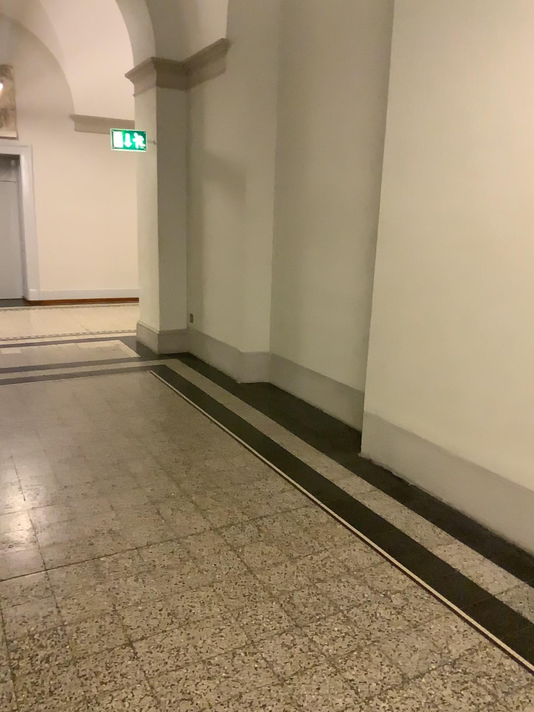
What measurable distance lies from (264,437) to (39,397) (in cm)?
199

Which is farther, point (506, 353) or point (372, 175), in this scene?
point (372, 175)

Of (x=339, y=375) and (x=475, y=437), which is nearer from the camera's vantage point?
(x=475, y=437)

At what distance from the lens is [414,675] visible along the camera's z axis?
2.05 meters

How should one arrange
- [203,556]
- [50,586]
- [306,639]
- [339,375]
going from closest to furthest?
[306,639], [50,586], [203,556], [339,375]

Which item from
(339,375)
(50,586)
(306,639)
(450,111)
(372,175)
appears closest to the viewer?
(306,639)

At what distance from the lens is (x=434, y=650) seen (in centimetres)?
217

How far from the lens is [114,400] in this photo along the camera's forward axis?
482cm

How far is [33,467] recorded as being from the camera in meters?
3.58

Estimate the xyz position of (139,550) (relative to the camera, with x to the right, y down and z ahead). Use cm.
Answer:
(-59, 94, 274)

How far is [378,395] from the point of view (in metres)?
3.91

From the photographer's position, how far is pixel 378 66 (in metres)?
3.93

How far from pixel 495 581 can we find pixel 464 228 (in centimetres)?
171

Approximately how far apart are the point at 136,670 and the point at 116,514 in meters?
1.10

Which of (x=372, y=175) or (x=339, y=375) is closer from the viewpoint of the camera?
(x=372, y=175)

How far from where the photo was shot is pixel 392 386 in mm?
3752

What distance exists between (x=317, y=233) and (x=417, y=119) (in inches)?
62.0

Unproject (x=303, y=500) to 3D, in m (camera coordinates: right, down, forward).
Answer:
(0.21, 0.85, 3.30)

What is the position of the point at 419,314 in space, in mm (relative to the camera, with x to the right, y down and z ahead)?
(895, -197, 3432)

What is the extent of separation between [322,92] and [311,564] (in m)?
3.47

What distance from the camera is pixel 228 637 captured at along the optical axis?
2.20 m

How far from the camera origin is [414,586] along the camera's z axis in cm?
254

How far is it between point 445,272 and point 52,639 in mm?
2529
